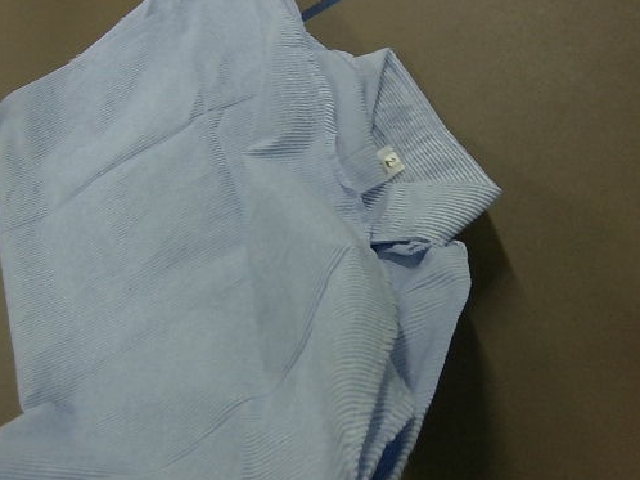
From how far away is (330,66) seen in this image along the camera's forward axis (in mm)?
412

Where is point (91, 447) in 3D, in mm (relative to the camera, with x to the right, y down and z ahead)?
(-156, 141, 408)

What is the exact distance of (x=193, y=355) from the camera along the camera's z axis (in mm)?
397

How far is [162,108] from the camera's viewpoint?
473 mm

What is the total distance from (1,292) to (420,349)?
383mm

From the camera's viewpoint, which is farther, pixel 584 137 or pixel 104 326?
pixel 104 326

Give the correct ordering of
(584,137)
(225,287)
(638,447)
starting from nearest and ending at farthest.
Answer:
1. (638,447)
2. (584,137)
3. (225,287)

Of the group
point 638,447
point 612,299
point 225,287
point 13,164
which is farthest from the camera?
point 13,164

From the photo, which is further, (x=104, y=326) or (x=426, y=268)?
(x=104, y=326)

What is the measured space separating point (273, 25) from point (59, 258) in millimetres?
253

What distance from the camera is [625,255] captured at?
338 mm

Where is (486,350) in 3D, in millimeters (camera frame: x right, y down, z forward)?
(96, 64, 350)

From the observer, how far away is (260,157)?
0.404 m

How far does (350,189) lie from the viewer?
0.374m

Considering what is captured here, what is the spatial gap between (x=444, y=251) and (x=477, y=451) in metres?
0.112

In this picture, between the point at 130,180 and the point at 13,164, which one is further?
the point at 13,164

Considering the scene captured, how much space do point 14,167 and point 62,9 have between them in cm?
18.6

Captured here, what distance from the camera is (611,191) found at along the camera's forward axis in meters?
0.350

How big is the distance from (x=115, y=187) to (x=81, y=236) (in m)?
0.048

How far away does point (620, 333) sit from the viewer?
0.328 metres

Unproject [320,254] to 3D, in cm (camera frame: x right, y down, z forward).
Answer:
(0.0, 0.7, 30.7)

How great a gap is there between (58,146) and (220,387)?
28.2 centimetres

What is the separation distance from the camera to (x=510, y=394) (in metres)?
0.340
